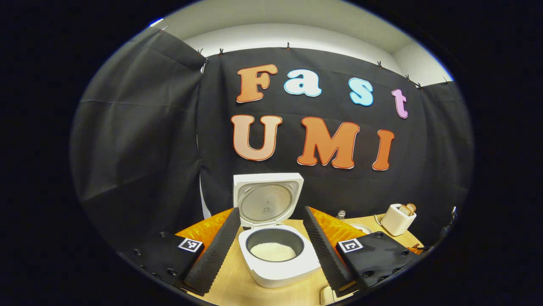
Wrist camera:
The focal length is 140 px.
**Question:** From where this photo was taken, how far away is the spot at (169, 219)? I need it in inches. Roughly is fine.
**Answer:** Approximately 22 inches.

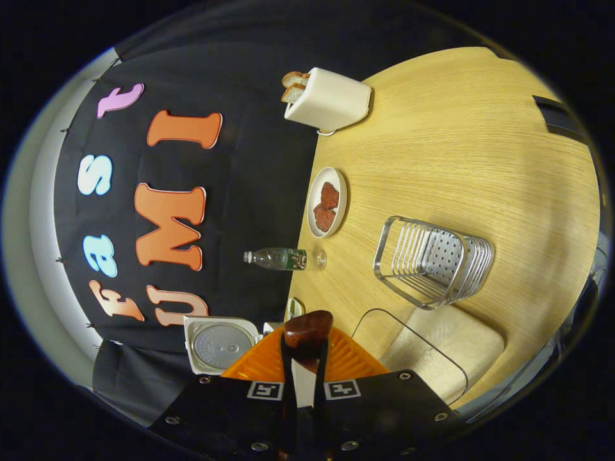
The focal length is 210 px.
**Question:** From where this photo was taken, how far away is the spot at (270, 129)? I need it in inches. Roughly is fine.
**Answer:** Approximately 27 inches.

